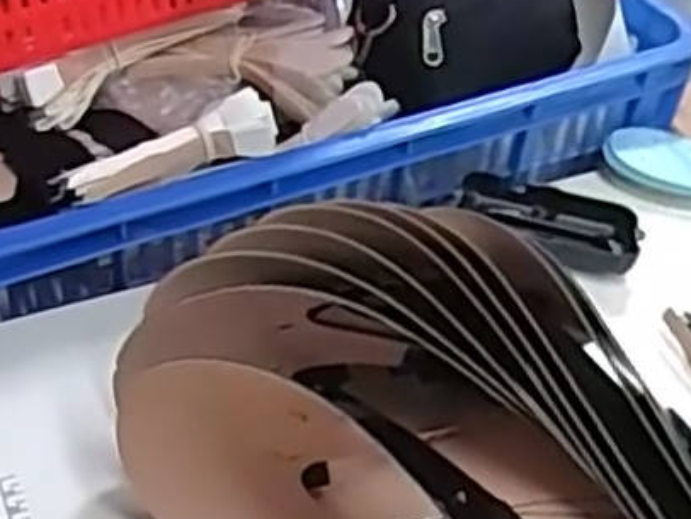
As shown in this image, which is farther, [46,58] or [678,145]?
[678,145]

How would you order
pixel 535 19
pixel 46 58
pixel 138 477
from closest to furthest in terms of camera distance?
pixel 138 477 → pixel 46 58 → pixel 535 19

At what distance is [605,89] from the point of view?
0.739 metres

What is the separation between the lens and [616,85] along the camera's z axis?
2.435 feet

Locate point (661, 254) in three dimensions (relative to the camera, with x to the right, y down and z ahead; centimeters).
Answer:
(18.4, -0.4, 66.7)

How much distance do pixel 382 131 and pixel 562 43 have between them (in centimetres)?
18.9

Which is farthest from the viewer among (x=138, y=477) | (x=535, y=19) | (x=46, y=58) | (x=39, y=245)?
(x=535, y=19)

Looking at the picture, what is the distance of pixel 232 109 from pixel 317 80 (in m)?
0.065

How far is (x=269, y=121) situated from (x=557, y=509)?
28.1 cm

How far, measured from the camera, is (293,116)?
0.696m

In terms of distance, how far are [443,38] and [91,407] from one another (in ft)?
1.043

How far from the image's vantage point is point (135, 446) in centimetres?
50.6

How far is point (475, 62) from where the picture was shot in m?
0.708

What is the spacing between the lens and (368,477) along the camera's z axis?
53.2 centimetres

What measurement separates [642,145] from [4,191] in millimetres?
414

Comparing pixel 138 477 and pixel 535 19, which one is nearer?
pixel 138 477

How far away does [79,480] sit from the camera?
1.722 feet

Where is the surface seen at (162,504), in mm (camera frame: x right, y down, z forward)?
(-85, 112, 520)

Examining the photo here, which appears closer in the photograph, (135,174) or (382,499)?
(382,499)

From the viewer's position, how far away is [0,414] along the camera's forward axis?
1.791 ft

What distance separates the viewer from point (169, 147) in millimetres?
639

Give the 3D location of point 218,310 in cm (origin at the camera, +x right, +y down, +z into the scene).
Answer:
(-5.7, 2.2, 49.3)

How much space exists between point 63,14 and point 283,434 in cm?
28.2
